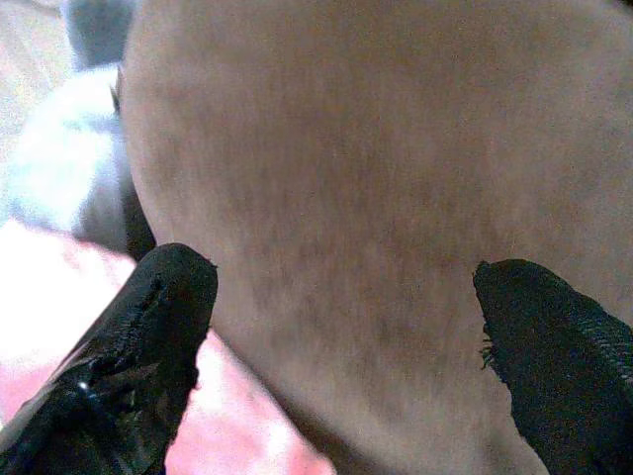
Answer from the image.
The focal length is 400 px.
depth of the point at (412, 162) - 207 millimetres
dist the point at (349, 56) to the point at (401, 31) - 48 millimetres
nearest pick (the point at (253, 426), the point at (120, 332)) - The point at (120, 332)
camera range to the point at (349, 56) - 252 millimetres
point-to-point distance the point at (120, 332)–the point at (537, 46) - 321 millimetres
